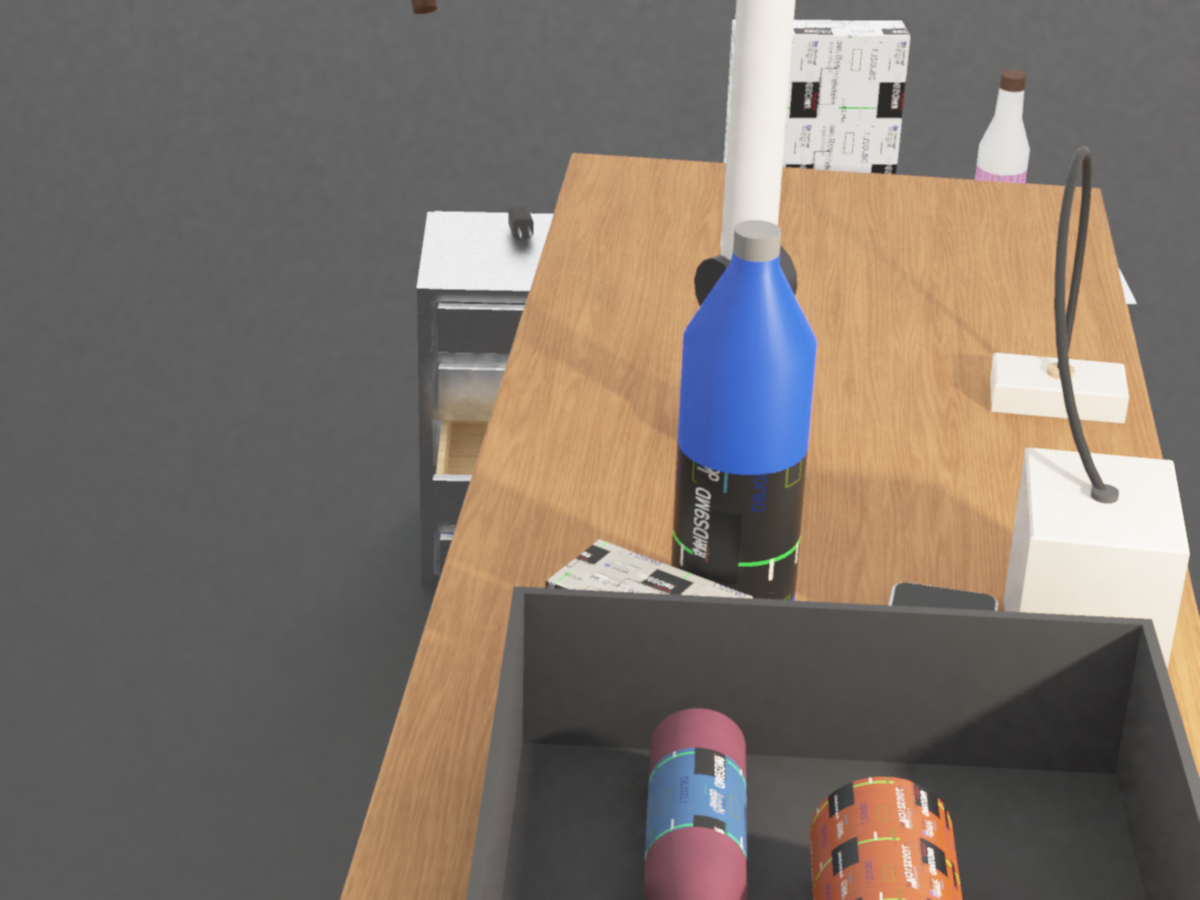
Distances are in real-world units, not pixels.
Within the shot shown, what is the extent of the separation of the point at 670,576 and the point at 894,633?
17.7 centimetres

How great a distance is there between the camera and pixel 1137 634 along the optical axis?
4.513 feet

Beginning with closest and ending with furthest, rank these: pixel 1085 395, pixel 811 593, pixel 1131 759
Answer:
pixel 1131 759, pixel 811 593, pixel 1085 395

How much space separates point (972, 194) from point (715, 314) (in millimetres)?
913

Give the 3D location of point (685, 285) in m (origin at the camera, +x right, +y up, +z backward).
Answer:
(0.080, 0.153, -2.055)

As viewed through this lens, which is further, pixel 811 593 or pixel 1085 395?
pixel 1085 395

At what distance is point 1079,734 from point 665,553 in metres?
0.365

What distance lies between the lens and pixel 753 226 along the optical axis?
1.413 m

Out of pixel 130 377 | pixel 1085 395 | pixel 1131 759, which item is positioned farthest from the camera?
pixel 130 377

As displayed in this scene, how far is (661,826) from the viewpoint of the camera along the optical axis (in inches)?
50.86

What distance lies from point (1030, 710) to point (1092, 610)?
0.096m

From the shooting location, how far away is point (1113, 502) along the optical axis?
1481 millimetres

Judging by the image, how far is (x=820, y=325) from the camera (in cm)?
199.0

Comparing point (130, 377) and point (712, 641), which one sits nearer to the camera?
point (712, 641)

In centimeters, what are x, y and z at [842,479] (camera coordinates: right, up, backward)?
(19.3, -2.3, -175.3)

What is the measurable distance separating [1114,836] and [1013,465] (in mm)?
465

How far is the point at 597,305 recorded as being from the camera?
2.013 metres

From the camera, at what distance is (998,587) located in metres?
1.624

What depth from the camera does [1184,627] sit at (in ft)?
5.200

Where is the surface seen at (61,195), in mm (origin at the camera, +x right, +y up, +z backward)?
(-934, 442, -3829)

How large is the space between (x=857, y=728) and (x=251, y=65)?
3.254 meters

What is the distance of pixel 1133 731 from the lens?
1.382m
